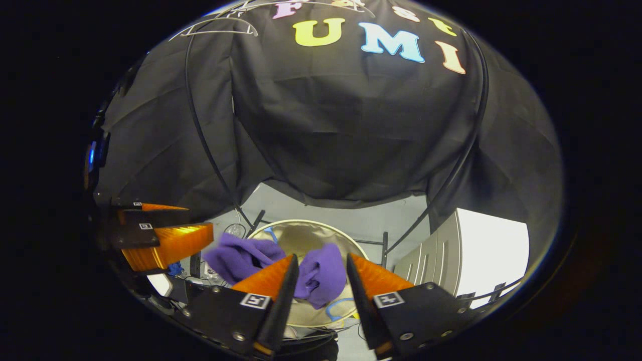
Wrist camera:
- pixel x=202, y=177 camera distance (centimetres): 79.2
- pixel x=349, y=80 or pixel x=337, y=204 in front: pixel x=349, y=80
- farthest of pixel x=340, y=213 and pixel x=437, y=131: pixel x=340, y=213
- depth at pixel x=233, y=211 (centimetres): 110.0
